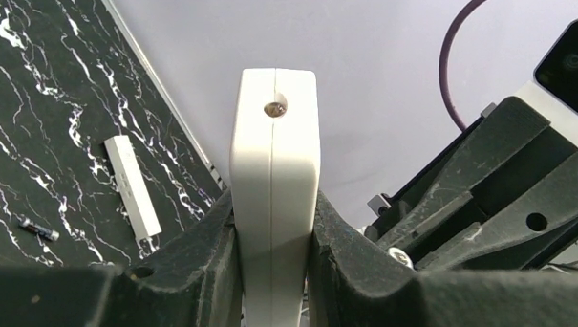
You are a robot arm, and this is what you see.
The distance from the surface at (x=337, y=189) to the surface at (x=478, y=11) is 42.9 cm.
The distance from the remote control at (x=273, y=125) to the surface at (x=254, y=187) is 1.4 cm.
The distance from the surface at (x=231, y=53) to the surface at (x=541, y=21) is 54.0 cm.
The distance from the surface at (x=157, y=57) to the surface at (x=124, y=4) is 11.7 cm.
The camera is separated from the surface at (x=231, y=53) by 79.0 cm.
